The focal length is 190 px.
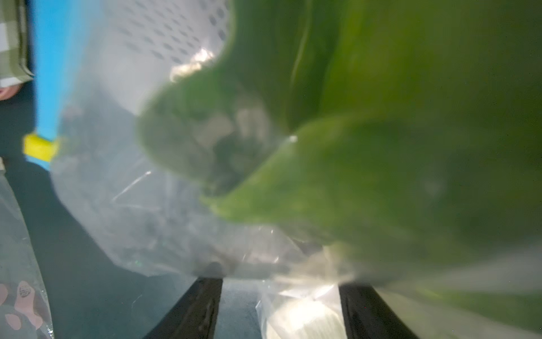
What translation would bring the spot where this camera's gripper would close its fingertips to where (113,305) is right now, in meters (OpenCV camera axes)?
(-0.204, 0.111, 0.141)

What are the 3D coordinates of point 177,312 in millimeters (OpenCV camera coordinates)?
(-38, 52, 72)

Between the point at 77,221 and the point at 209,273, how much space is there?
17.7 centimetres

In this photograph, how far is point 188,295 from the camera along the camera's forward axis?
79mm

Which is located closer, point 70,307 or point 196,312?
point 196,312

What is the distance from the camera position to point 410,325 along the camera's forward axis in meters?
0.179

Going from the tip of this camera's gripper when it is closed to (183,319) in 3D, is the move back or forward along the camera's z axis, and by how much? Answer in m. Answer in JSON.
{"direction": "back", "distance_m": 0.023}

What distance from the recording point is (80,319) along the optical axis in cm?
24.5

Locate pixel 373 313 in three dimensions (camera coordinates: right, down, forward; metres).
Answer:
(0.033, 0.047, 0.065)

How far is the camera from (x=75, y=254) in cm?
23.6

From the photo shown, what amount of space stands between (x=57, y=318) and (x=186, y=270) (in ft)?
0.668

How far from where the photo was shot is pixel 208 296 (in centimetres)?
9.1

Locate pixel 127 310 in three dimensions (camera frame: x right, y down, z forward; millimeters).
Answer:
(-184, 167, 234)

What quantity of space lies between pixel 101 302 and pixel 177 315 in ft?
0.885

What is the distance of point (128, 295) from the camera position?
0.231m

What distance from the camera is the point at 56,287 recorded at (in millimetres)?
245

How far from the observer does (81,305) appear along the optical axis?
243 millimetres

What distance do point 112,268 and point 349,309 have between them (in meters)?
0.280

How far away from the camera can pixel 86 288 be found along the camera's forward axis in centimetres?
23.9

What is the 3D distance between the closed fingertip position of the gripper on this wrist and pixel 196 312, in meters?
0.039

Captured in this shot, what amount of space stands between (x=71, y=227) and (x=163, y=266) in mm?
127

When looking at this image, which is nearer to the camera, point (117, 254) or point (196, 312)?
point (196, 312)

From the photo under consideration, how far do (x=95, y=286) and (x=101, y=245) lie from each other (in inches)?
2.07
